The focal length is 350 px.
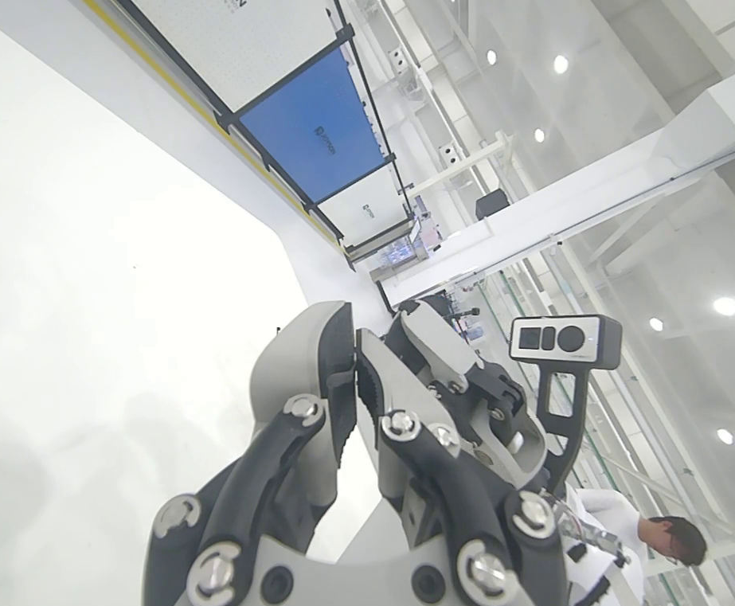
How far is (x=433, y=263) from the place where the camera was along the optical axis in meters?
3.74

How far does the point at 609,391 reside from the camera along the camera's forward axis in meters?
4.74

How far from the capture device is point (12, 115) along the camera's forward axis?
10.49 inches

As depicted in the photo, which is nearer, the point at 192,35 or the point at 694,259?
the point at 192,35

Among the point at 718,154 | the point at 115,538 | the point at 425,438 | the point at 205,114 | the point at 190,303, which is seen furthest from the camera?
the point at 718,154

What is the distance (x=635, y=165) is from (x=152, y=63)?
3.32 metres

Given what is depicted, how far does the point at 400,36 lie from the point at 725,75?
365.4 centimetres

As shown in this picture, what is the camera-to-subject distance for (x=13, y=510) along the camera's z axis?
174 mm

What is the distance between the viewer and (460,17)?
15.663 feet

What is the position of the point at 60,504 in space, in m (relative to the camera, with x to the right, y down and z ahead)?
(-0.182, 0.119, 0.196)

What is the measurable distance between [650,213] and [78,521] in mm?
4588

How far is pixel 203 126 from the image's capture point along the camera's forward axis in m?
1.88

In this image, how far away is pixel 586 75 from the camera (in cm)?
355.8

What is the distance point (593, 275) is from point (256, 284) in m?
4.95

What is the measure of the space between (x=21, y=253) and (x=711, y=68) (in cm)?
404.8

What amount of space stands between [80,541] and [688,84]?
418.9 cm

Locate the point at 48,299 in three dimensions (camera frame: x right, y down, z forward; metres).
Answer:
(-0.226, -0.002, 0.237)

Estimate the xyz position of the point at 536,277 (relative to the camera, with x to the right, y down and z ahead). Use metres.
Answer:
(2.228, -0.327, 4.877)

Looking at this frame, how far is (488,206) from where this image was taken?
3.80 m

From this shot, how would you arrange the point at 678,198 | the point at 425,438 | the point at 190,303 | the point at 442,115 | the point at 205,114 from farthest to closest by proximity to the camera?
1. the point at 442,115
2. the point at 678,198
3. the point at 205,114
4. the point at 190,303
5. the point at 425,438

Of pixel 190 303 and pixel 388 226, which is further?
pixel 388 226

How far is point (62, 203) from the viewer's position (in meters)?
0.28

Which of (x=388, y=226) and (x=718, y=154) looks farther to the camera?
(x=388, y=226)
